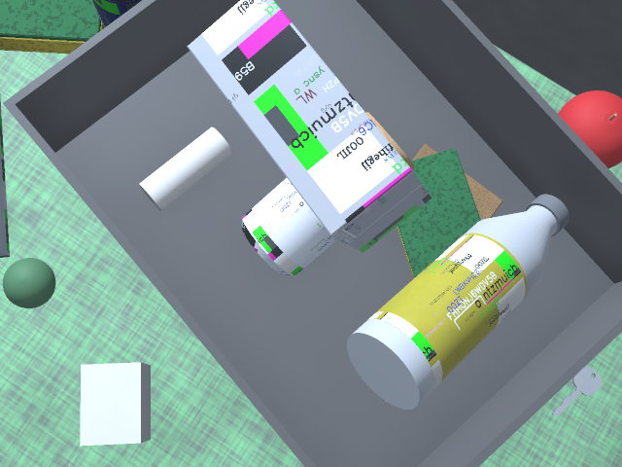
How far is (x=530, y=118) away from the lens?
2.056 feet

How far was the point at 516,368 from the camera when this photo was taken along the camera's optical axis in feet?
2.24

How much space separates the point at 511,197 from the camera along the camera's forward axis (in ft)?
2.33

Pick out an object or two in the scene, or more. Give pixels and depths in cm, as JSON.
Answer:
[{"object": "box", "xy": [309, 124], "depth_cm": 51.0}, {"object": "cylinder", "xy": [186, 168], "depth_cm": 67.0}]

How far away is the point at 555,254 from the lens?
703mm

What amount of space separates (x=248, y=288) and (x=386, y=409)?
14.8cm

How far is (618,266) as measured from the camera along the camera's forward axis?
2.208 feet

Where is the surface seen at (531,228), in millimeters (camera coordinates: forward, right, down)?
(587, 156, -4)

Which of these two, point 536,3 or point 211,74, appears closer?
point 211,74

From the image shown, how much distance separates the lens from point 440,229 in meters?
0.64

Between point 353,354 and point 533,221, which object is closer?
point 353,354

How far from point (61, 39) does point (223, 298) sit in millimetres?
251

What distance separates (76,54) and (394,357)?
307mm

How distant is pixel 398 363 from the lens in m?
0.52

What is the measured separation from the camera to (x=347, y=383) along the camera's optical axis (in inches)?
26.44

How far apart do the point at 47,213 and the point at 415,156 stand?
31.3 centimetres

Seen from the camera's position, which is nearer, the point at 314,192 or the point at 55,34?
the point at 314,192

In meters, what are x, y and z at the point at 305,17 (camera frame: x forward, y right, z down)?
(0.732, -0.005, -0.191)
